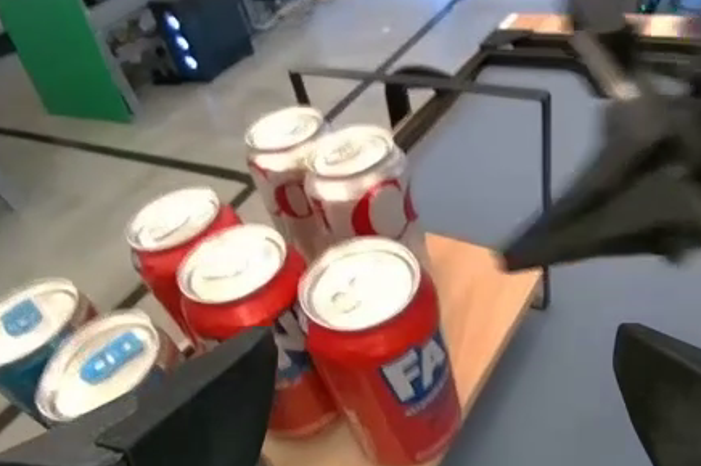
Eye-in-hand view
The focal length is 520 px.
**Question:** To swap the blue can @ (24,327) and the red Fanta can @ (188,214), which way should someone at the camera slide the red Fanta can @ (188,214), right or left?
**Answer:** left

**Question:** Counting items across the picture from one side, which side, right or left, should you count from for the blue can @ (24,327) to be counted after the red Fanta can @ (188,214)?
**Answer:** right

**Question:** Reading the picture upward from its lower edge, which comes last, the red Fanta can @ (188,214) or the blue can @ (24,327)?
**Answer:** the red Fanta can

